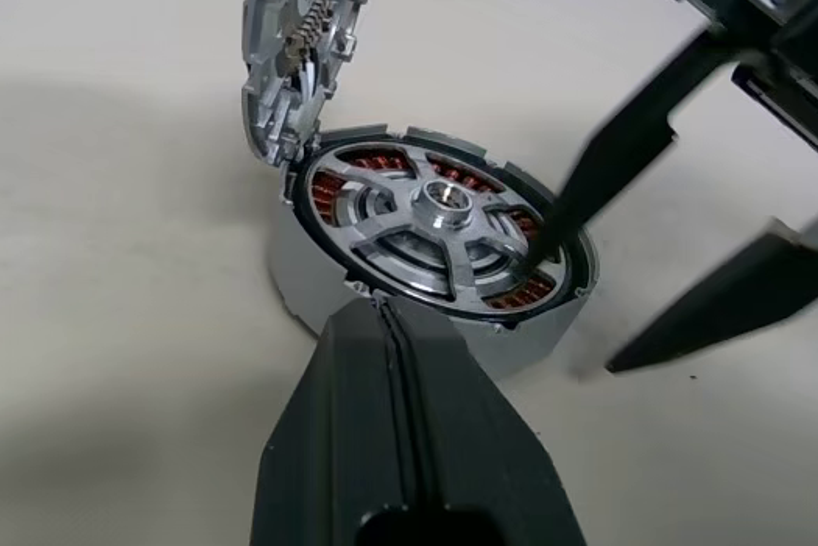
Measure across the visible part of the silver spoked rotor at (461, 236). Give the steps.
Actual size: about 8.0 cm
Endpoints: (305, 182), (570, 274)
Apparent size = sqrt((570 - 305)^2 + (274 - 182)^2) = 281 px
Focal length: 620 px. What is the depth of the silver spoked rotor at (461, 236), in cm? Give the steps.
Distance = focal length * actual size / apparent size = 620 * 8.0 / 281 = 17.7 cm
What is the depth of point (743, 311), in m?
0.14
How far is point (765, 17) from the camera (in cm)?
13.6
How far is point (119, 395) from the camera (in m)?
0.14
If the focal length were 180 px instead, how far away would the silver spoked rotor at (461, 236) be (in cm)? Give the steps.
Distance = focal length * actual size / apparent size = 180 * 8.0 / 281 = 5.1 cm
